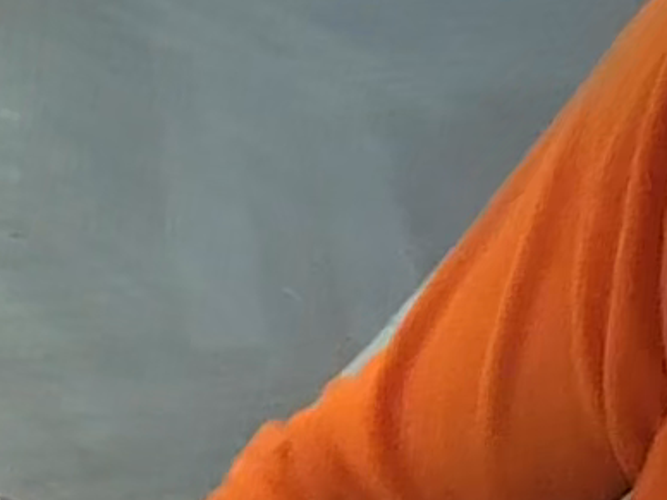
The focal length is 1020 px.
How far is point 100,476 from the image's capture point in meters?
1.590

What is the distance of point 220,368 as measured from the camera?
6.020 ft

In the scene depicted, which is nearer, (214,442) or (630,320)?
(630,320)

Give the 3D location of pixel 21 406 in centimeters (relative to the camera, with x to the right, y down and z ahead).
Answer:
(-52.1, 26.1, 167.6)

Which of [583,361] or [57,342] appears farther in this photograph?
[57,342]

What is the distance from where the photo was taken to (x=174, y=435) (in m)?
1.695

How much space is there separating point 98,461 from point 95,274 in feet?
1.426

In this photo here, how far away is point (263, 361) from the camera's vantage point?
1.880 m

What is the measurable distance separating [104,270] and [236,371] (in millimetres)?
330

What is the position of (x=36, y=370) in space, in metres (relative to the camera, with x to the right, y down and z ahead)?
(-0.510, 0.207, 1.730)

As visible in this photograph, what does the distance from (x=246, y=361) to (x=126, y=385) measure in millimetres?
233

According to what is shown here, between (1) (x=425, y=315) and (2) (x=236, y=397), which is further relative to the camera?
(2) (x=236, y=397)

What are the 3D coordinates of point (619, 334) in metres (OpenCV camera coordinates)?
(0.072, 0.021, 0.256)

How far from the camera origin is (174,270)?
6.552ft

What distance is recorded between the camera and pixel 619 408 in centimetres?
26.5

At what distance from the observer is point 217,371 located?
1.826 m

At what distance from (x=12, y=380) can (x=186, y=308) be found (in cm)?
36.9

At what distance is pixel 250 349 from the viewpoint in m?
1.918

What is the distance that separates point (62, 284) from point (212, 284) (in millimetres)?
289

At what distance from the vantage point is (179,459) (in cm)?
165.1

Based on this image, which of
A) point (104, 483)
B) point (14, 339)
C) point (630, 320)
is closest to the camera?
point (630, 320)

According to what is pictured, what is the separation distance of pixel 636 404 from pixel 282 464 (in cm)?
14.2

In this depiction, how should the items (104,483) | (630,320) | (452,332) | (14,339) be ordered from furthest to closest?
(14,339)
(104,483)
(452,332)
(630,320)
